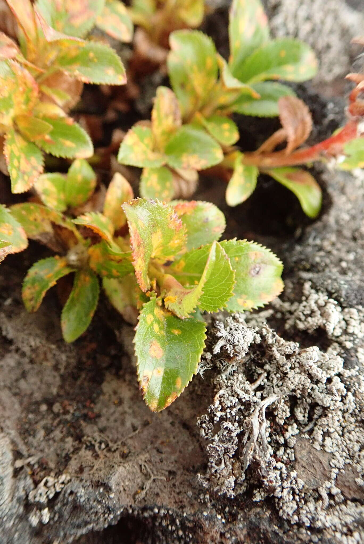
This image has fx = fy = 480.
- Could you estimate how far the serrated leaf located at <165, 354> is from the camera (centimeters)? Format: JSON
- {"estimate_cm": 8.4}
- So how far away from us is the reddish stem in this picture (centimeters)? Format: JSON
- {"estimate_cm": 11.4}
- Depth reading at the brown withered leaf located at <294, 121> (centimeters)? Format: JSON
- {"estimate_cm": 11.1}
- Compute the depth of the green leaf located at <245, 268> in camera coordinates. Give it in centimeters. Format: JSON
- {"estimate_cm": 9.1}
